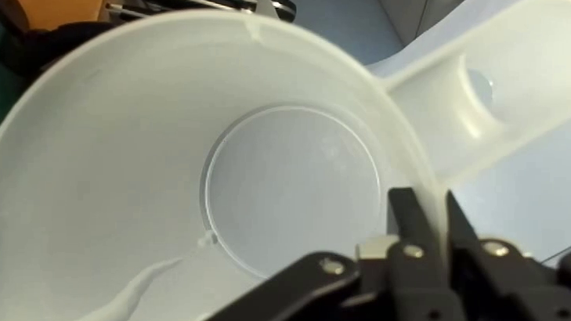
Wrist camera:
From the translucent cup located at (291, 181), how far is the point at (1, 181)? Use centimetres.
Answer: ~9.2 cm
Distance from the point at (6, 271) to the point at (247, 305)? Use centimetres.
Answer: ~11.5 cm
Find the distance between the point at (363, 12) and the point at (57, 115). Use centimetres.
Answer: ~101.8 cm
